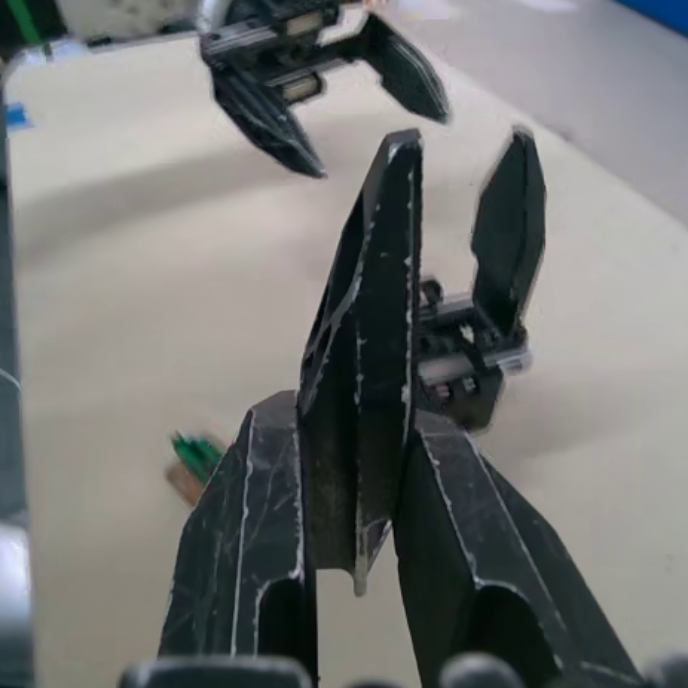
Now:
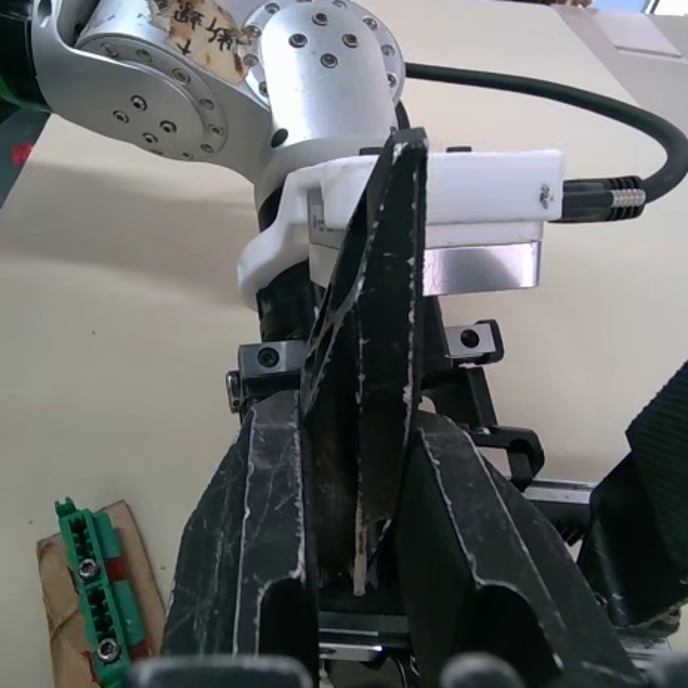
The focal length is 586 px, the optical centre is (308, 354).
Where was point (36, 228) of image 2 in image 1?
[68, 308]
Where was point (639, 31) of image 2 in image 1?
[438, 20]
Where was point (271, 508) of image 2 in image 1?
on the gripper
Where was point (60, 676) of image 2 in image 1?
hidden
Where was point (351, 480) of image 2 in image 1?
on the gripper
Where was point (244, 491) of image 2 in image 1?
on the gripper
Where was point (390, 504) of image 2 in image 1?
on the gripper
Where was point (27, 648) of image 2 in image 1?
hidden
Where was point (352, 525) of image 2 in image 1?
on the gripper
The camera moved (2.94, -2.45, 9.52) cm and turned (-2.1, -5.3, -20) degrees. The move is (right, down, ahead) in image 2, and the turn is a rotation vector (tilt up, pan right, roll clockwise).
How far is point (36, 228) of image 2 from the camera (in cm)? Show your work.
Same point in image 1: (68, 308)
Lens distortion: small
Without the rotation = (68, 308) rotated by (2.1, 5.3, 20) degrees = (160, 220)
Shift in x = 160 - 36 = 124 px
Pixels from centre = 160 - 308 = -148 px
Depth = (focal length * move right - pixels from centre * move ahead) / shift = (586 * 2.94 - (-148) * 9.52) / 124 = (1722.84 - (-1408.96)) / 124 = 3131.8 / 124 = 25.3 cm
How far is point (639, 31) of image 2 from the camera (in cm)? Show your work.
Same point in image 1: (438, 20)
Lens distortion: small
Without the rotation = (438, 20) rotated by (2.1, 5.3, 20) degrees = (616, 58)
Shift in y = 58 - 31 = 27 px
Pixels from centre = 58 - 354 = -296 px
Depth = (focal length * move down - pixels from centre * move ahead) / shift = (586 * (-2.45) - (-296) * 9.52) / 27 = (-1435.7 - (-2817.92)) / 27 = 1382.22 / 27 = 51.2 cm
